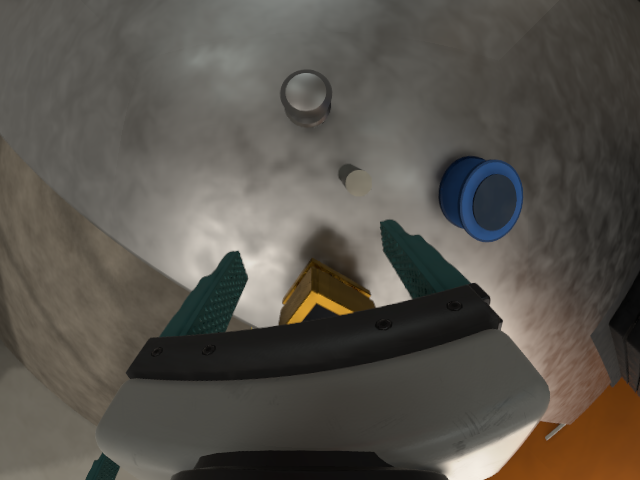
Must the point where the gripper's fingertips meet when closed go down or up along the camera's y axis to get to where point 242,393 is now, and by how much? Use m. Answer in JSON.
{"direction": "down", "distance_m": 0.027}

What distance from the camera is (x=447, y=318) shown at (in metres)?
0.062

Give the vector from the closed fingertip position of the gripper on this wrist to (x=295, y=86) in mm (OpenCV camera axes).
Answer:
(-15, -143, 20)

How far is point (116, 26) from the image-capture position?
8.74 inches

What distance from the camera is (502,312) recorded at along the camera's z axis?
0.415 metres

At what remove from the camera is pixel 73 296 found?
122.1 cm

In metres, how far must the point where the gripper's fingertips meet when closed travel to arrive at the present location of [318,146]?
0.174

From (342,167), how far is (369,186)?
70 millimetres

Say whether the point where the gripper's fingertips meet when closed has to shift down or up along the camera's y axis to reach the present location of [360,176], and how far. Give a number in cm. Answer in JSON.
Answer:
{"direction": "up", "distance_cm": 6.9}

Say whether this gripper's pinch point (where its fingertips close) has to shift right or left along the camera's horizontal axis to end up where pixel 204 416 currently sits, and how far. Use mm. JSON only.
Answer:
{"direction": "left", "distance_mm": 19}

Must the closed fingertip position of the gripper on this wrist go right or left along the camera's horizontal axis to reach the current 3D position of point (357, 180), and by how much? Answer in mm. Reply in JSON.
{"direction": "right", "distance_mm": 42}

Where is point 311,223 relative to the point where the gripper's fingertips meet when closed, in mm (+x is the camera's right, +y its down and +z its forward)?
(-5, -30, 159)

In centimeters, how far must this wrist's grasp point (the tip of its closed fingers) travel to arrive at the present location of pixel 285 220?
16.5

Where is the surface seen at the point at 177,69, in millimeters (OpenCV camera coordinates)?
(-188, -225, 263)

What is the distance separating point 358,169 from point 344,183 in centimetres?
2.0

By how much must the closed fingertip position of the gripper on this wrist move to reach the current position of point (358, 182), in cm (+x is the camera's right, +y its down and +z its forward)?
(4.3, -6.3, 6.2)

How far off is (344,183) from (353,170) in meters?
0.017

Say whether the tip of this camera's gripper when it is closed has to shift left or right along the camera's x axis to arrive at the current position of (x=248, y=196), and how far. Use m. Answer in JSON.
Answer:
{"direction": "left", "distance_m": 0.086}

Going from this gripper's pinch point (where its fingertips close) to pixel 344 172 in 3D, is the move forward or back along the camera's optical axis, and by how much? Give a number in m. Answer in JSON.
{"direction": "forward", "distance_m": 0.087}

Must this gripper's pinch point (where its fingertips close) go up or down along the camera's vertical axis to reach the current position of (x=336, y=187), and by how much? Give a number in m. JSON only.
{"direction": "up", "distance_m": 0.074}
